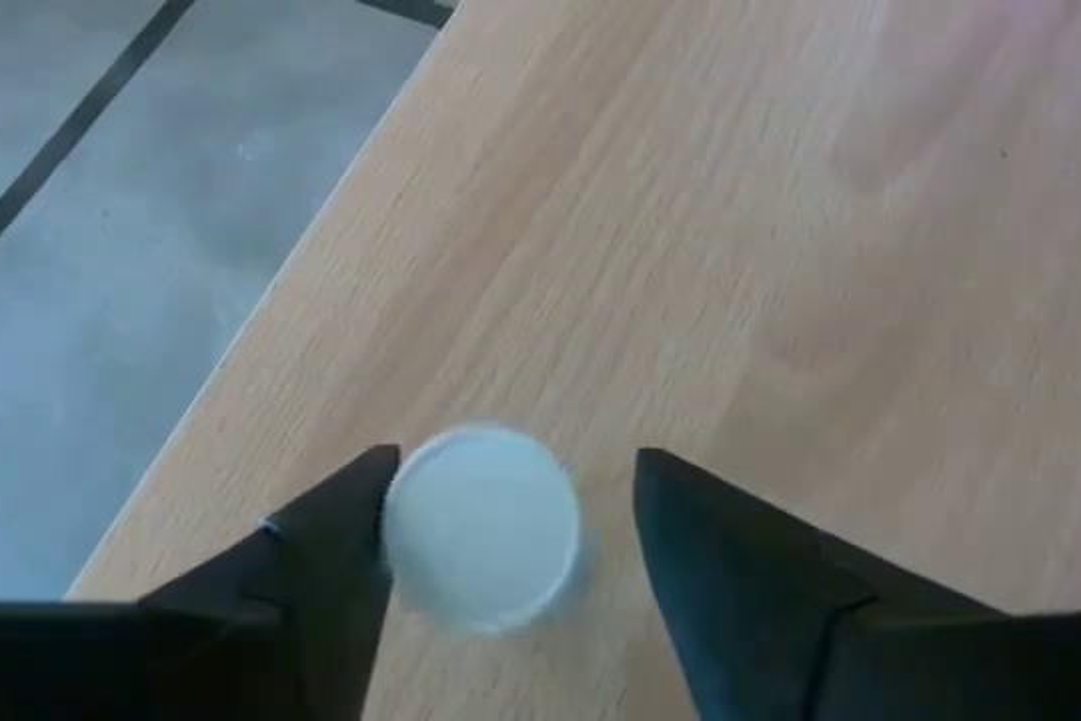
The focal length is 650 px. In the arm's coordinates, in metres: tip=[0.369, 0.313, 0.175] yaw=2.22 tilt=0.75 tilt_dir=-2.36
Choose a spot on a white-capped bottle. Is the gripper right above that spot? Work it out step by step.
White-capped bottle: pixel (481, 525)
Going straight down, the gripper lands at: (531, 479)
Gap right in the picture ~ -0.005 m
Gap up in the picture ~ -0.011 m
Picture right, in the arm's axes = (cos(yaw), sin(yaw)) = (cos(2.22), sin(2.22)) = (-0.605, 0.797)
Picture up, in the arm's axes = (-sin(yaw), cos(yaw)) = (-0.797, -0.605)
Move = gap right * picture right + gap up * picture up = -0.005 * (-0.605, 0.797) + (-0.011) * (-0.797, -0.605) = (0.012, 0.003) m
Goal = tip + move = (0.369, 0.313) + (0.012, 0.003) = (0.381, 0.316) m
Length of the move = sqrt(0.012**2 + 0.003**2) = 0.012 m
Lined up (within 0.02 m)? 0.012 < 0.02, so yes
